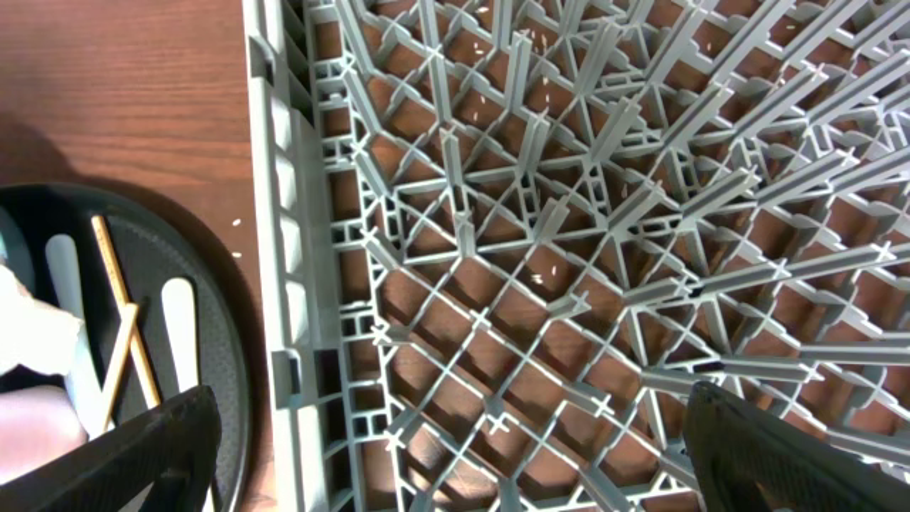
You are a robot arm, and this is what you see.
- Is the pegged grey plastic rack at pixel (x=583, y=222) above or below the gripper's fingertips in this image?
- above
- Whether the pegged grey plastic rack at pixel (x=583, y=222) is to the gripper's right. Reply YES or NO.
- YES
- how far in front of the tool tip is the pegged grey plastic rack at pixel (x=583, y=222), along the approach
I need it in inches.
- 9.5 in
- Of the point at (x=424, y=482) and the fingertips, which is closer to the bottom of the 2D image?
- the point at (x=424, y=482)
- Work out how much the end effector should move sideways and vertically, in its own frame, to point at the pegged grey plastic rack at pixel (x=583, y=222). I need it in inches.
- 3.7 in right / 1.8 in down
